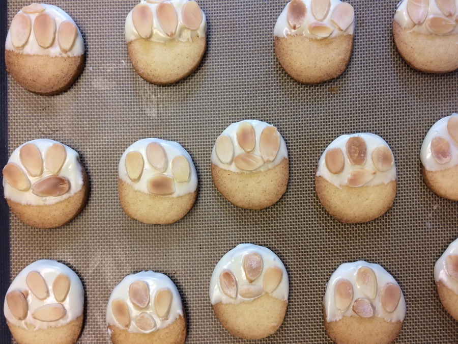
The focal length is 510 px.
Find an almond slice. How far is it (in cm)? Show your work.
Position in the image: (269, 143)
Edge pixels: (267, 162), (270, 126)
Size in the image = sqrt((270 - 267)^2 + (162 - 126)^2) = 36 px
Actual size: about 2.0 cm
Distance from the camera = focal length * actual size / size in the image = 510 * 2.0 / 36 = 28.3 cm
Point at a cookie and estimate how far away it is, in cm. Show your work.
Position in the image: (249, 291)
Edge pixels: (247, 243), (252, 338)
Size in the image = sqrt((252 - 247)^2 + (338 - 243)^2) = 95 px
Actual size: about 5.2 cm
Distance from the camera = focal length * actual size / size in the image = 510 * 5.2 / 95 = 27.9 cm
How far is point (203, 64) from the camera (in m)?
0.296
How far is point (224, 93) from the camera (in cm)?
29.5
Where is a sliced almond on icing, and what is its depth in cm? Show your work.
Position in the image: (51, 186)
Edge pixels: (32, 189), (69, 184)
Size in the image = sqrt((69 - 32)^2 + (189 - 184)^2) = 37 px
Actual size: about 2.1 cm
Distance from the camera = focal length * actual size / size in the image = 510 * 2.1 / 37 = 28.9 cm
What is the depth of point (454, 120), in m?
0.280
